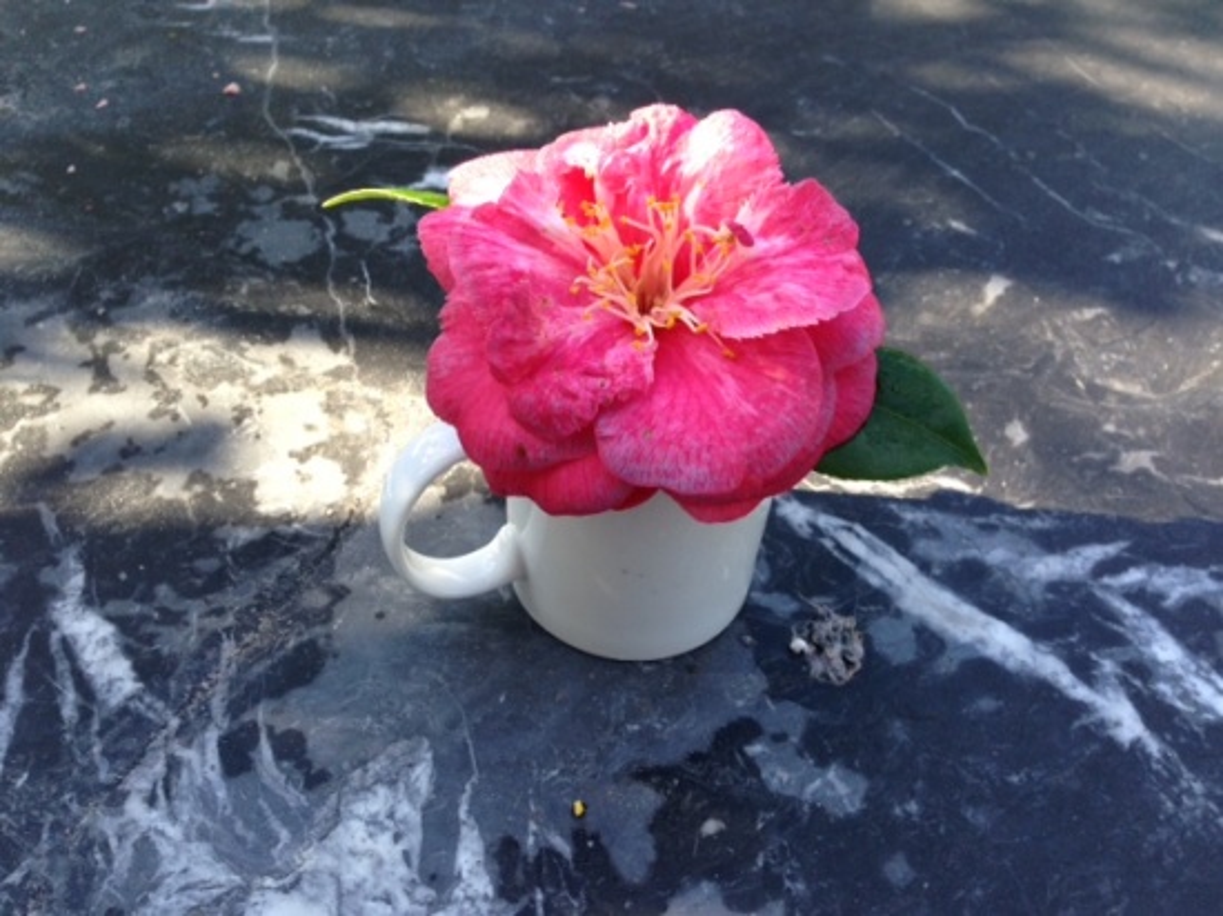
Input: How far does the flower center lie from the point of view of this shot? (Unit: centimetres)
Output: approx. 43.2 centimetres
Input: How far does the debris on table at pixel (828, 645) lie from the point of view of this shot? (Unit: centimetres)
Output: approx. 51.8 centimetres
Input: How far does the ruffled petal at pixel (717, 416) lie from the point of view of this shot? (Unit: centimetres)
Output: approx. 41.5 centimetres
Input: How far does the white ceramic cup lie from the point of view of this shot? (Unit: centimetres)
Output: approx. 47.7 centimetres
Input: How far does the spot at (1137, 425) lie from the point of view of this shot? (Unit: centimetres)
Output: approx. 58.2 centimetres
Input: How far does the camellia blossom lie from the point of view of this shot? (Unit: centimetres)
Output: approx. 42.8 centimetres
